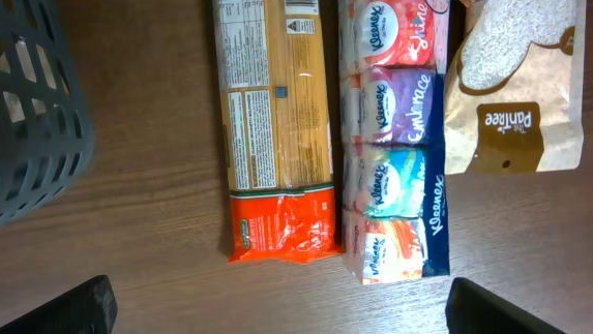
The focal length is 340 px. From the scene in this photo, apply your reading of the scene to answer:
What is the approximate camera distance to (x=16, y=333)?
6.0cm

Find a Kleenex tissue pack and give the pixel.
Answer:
(393, 141)

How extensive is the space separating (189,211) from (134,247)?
0.057 metres

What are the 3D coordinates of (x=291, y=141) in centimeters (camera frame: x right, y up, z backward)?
(-0.4, 2.0, -26.2)

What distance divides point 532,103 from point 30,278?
18.33 inches

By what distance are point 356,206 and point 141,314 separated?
211mm

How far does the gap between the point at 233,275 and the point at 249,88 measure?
0.537ft

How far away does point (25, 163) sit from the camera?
0.514 feet

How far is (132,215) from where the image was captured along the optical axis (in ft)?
0.918

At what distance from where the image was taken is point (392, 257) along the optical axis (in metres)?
0.250

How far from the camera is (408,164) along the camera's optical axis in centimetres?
24.0

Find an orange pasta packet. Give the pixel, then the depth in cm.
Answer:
(272, 121), 25.8 cm

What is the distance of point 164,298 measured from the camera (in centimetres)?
28.9

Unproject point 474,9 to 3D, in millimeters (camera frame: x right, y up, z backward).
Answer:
(146, 130, -282)

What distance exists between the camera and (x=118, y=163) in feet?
0.902

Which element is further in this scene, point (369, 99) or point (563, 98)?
point (563, 98)

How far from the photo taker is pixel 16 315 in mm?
273

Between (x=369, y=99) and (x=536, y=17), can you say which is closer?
(x=369, y=99)

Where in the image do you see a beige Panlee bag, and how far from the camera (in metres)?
(517, 80), 0.303 metres

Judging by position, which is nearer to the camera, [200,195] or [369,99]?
[369,99]
